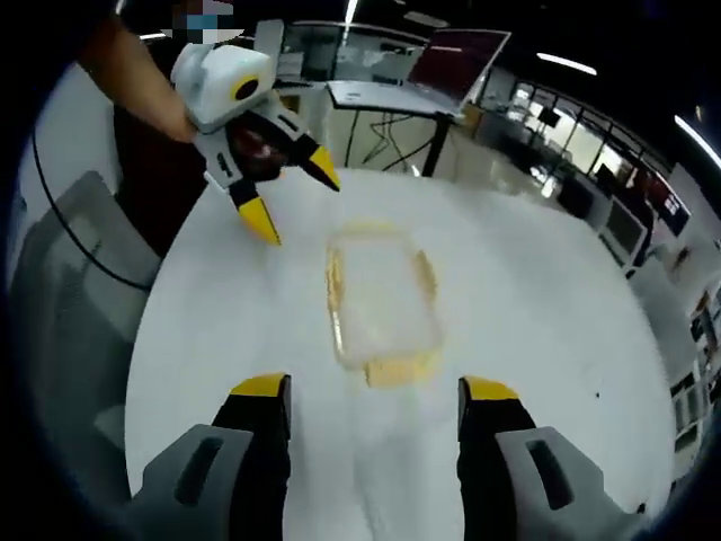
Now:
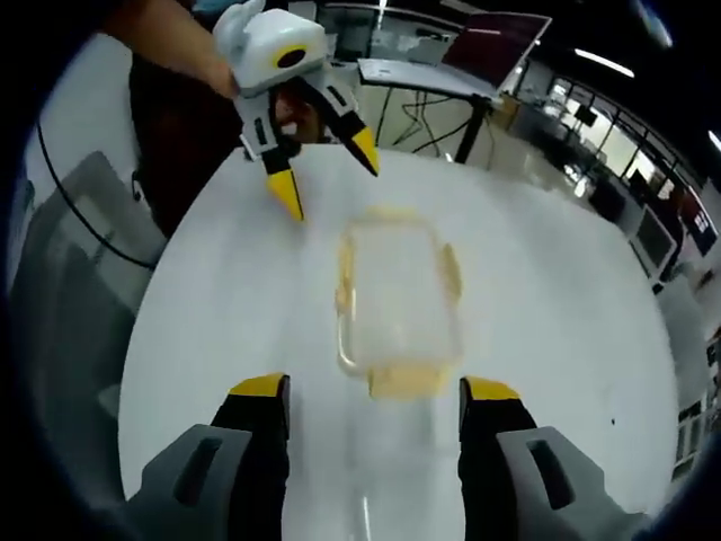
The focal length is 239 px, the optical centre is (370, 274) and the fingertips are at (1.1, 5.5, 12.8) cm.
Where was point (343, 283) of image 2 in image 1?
[333, 286]
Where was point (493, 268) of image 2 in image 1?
[465, 270]
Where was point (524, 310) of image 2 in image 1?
[497, 305]
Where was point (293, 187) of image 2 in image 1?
[265, 214]
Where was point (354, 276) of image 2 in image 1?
[344, 280]
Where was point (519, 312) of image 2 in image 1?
[493, 307]
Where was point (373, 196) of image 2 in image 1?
[349, 213]
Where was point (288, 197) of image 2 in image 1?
[262, 224]
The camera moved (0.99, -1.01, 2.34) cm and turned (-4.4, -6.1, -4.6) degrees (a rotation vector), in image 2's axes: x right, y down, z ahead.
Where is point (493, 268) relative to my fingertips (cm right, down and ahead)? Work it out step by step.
In image 1: (465, 270)
Lens distortion: small
Without the rotation = (465, 270) rotated by (4.4, 6.1, 4.6) degrees = (497, 260)
Shift in y = 260 − 268 = -8 px, too small to triangulate
Depth by eye ≈ 26.0 cm
Right of the camera ≈ 14.8 cm
Down from the camera ≈ -0.7 cm
Offset = (right, down, depth) − fingertips = (14.8, -0.7, 26.0) − (1.1, 5.5, 12.8) = (13.7, -6.2, 13.2) cm
Between the fingers? no
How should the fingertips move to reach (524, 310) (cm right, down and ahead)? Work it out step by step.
In image 1: (497, 305)
Lens distortion: too large to triangulate
Depth by eye ≈ 23.1 cm
Right of the camera ≈ 17.6 cm
Down from the camera ≈ 4.2 cm
Offset = (right, down, depth) − fingertips = (17.6, 4.2, 23.1) − (1.1, 5.5, 12.8) = (16.5, -1.3, 10.3) cm
Between the fingers? no
